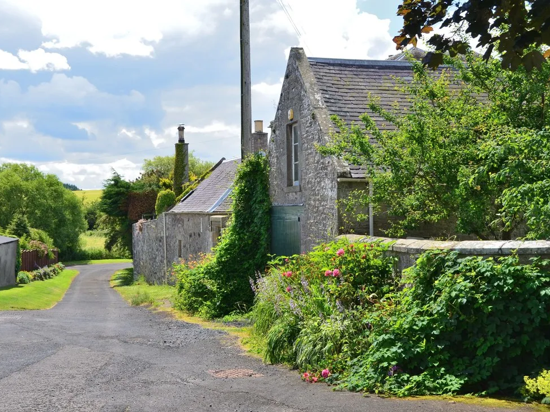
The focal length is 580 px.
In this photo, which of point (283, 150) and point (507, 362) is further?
point (283, 150)

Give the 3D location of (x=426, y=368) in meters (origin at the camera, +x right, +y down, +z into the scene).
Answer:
(1.76, 1.89, 6.81)

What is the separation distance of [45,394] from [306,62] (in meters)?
10.4

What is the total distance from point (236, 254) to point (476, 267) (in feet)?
32.0

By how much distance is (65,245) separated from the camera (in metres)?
68.0

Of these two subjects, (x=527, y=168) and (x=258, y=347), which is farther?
(x=258, y=347)

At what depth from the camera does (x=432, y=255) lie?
287 inches

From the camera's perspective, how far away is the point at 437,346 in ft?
22.1

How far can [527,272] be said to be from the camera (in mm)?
6430

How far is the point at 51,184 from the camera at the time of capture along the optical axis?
70227 mm

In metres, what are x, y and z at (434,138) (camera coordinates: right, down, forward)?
(2.72, -1.15, 10.00)

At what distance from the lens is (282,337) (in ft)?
29.8

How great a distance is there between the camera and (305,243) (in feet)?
46.7

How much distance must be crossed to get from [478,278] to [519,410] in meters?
1.56

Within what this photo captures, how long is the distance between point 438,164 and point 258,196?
7179 mm

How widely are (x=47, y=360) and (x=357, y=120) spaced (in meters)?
8.36

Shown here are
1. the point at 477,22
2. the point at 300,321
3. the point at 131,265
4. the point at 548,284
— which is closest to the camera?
the point at 477,22

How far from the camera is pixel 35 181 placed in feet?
222

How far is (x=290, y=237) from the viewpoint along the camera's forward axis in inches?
592

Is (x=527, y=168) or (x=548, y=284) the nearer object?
(x=548, y=284)

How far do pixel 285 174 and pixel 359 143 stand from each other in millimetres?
4764

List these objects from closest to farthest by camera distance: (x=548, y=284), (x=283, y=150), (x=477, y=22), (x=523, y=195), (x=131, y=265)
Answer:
(x=477, y=22) → (x=548, y=284) → (x=523, y=195) → (x=283, y=150) → (x=131, y=265)

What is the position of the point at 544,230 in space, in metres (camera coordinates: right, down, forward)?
(3.38, 0.30, 7.32)
